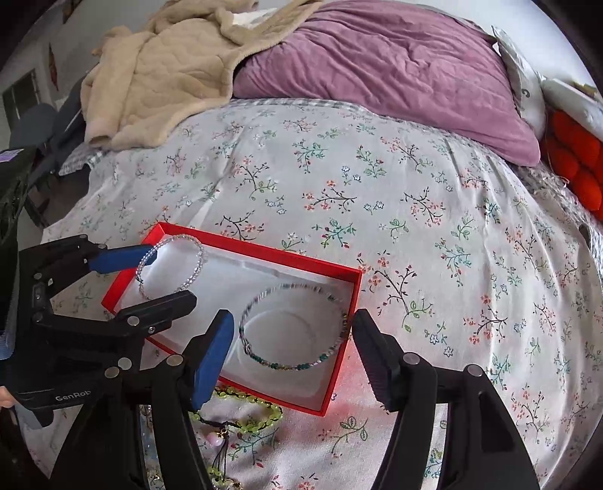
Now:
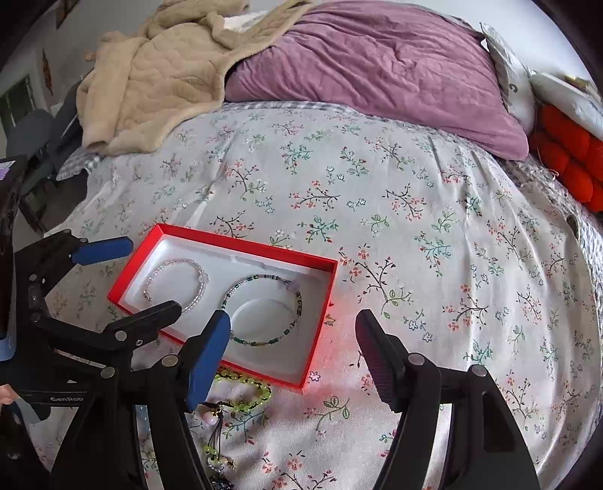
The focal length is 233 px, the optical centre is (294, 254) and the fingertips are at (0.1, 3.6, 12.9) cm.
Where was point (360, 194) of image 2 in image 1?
[378, 196]
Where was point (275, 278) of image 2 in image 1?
[289, 287]
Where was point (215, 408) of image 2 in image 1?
[221, 428]
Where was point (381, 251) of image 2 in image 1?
[402, 258]
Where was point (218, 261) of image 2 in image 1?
[226, 266]
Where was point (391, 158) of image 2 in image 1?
[409, 160]
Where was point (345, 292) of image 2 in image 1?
[364, 303]
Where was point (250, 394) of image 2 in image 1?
[258, 414]
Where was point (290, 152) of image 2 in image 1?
[303, 150]
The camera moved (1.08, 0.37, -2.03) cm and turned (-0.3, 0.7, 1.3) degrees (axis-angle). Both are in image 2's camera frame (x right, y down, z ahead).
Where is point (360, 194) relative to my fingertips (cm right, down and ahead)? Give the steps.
Same point in image 1: (378, 196)
Lens distortion: too large to triangulate
Depth ≈ 27.6 cm
Right of the camera ≈ 8.2 cm
Down from the camera ≈ -7.6 cm
From the fingertips = (right, down, depth) - fingertips = (8.2, -7.6, 27.6) - (0.1, 3.6, 12.9) = (8.1, -11.2, 14.7) cm
Would the fingertips close on that exact spot? no
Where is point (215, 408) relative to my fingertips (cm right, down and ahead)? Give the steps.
Same point in image 1: (221, 428)
Lens distortion: too large to triangulate
Depth ≈ 14.6 cm
Right of the camera ≈ -6.2 cm
Down from the camera ≈ 12.1 cm
From the fingertips = (right, down, depth) - fingertips = (-6.2, 12.1, 14.6) - (0.1, 3.6, 12.9) = (-6.3, 8.5, 1.7) cm
Would the fingertips close on that exact spot? no
